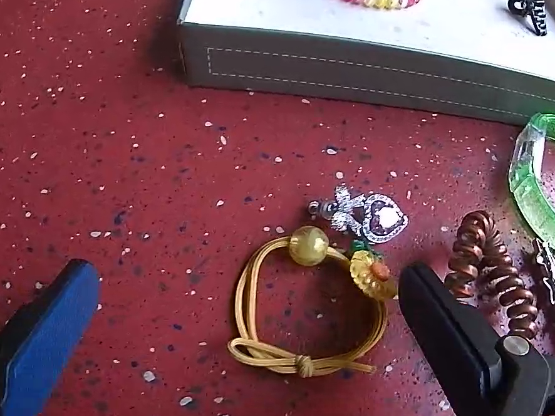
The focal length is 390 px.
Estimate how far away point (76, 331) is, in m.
0.09
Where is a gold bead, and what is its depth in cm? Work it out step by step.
Pixel: (307, 245)
Endpoints: (288, 245), (329, 245)
Apparent size = 329 - 288 = 41 px
Physical size ≈ 1.4 cm
Depth = focal length · physical size / apparent size = 390 · 1.4 / 41 = 13.3 cm
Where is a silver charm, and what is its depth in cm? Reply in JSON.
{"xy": [381, 222], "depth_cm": 13.1}
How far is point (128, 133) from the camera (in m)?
0.17
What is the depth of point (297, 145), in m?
0.16
